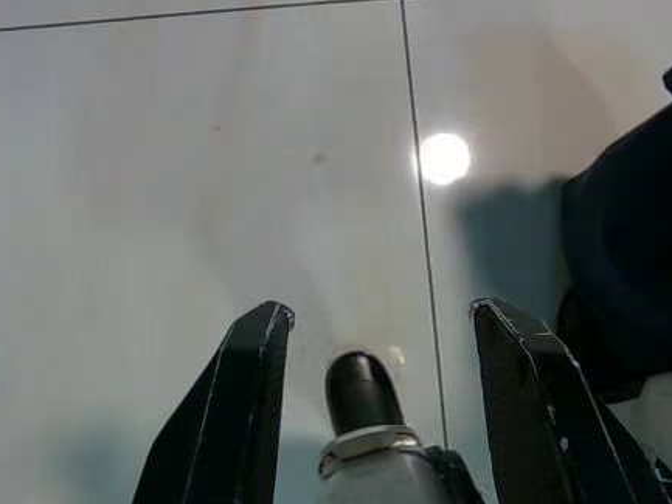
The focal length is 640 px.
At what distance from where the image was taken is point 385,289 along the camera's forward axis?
2.117 feet

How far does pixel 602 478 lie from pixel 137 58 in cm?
66.2

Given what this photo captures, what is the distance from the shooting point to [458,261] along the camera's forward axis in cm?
65.3

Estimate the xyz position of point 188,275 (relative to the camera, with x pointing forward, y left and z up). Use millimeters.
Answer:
(637, 152, -23)

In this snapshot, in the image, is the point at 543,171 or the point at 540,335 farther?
the point at 543,171

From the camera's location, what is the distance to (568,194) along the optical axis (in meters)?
0.643

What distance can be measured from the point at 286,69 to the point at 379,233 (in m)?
0.199

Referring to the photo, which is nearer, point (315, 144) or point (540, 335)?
point (540, 335)

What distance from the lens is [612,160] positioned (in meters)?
0.543

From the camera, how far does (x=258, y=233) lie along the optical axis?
2.105 ft

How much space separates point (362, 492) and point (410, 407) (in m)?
0.409

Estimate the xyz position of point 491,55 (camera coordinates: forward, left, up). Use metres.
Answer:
(0.661, -0.165, 0.212)

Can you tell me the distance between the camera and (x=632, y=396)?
513 mm

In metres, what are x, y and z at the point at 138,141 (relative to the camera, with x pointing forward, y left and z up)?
(0.640, 0.205, 0.115)

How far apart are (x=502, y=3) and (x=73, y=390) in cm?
60.6

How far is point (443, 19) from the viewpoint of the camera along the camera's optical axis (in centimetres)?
65.9

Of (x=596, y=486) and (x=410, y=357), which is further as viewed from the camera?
(x=410, y=357)

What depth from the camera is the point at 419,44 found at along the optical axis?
657 mm

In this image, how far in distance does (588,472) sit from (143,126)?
634 millimetres

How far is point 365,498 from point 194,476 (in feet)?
0.654

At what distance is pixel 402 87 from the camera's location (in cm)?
65.7
